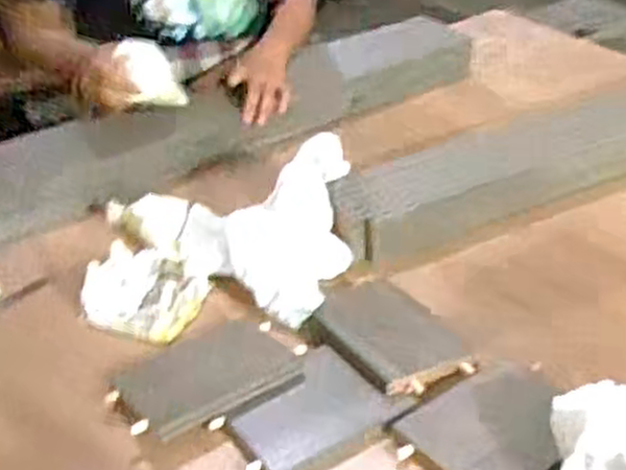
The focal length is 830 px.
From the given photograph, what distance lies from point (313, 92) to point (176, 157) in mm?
241

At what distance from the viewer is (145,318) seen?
88.6 centimetres

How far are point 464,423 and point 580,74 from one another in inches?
37.27

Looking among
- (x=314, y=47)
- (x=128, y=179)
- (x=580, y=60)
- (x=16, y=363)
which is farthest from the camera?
(x=580, y=60)

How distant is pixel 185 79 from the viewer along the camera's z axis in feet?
4.084

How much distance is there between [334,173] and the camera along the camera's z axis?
3.322 feet

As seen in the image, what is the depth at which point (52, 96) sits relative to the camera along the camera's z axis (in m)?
1.131

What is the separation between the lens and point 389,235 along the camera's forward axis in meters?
0.970

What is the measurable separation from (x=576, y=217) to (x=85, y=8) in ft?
2.773

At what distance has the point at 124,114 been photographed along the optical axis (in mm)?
1180

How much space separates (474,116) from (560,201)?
1.091 feet

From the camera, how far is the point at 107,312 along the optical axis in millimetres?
910

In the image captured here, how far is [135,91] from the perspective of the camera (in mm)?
1136

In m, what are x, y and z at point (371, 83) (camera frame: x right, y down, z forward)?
(0.098, -0.252, 1.368)

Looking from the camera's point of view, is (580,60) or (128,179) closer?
(128,179)

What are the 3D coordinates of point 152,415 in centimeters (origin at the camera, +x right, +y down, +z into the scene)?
(-14.2, 16.0, 73.2)

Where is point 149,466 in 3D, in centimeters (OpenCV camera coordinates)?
(-14.3, 20.2, 72.2)

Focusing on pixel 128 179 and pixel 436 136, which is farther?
pixel 436 136

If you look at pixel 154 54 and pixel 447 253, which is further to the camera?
pixel 154 54

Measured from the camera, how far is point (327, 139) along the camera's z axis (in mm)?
1027

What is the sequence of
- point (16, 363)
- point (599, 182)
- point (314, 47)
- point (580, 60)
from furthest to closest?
1. point (580, 60)
2. point (314, 47)
3. point (599, 182)
4. point (16, 363)

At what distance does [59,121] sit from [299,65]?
381 mm

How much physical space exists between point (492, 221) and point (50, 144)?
59.8cm
